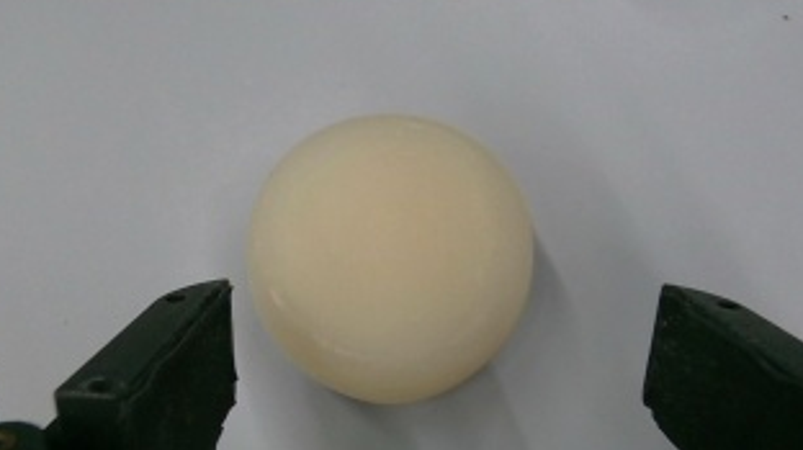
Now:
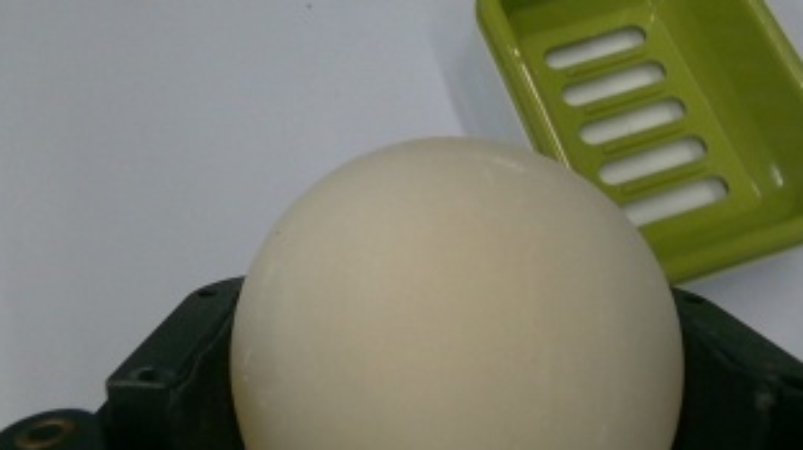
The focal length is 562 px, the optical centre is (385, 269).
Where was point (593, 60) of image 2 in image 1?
out of view
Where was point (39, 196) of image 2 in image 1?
out of view
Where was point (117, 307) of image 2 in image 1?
[152, 26]
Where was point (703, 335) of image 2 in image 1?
on the gripper
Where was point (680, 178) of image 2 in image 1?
out of view
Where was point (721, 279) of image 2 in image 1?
out of view
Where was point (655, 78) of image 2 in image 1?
out of view
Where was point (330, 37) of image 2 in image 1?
out of view
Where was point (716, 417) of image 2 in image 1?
on the gripper
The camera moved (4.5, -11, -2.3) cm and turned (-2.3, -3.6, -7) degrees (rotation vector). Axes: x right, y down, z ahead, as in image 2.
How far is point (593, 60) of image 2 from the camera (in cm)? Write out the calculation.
In image 1: out of view, so can't triangulate
Depth by eye ≈ 21.6 cm
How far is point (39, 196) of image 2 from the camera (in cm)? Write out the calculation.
In image 1: out of view, so can't triangulate
Depth by eye ≈ 22.3 cm
